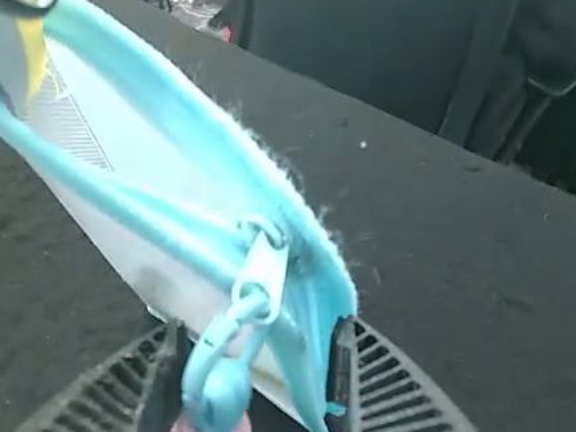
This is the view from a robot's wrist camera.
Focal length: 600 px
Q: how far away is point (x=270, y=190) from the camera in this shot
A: 13.8 cm.
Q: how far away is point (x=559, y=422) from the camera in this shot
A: 30.1 cm.
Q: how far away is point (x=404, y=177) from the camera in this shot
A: 41.5 cm.
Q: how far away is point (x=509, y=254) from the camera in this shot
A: 37.6 cm.
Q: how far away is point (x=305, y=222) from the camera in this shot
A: 13.8 cm.
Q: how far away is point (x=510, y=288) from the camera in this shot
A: 35.7 cm.
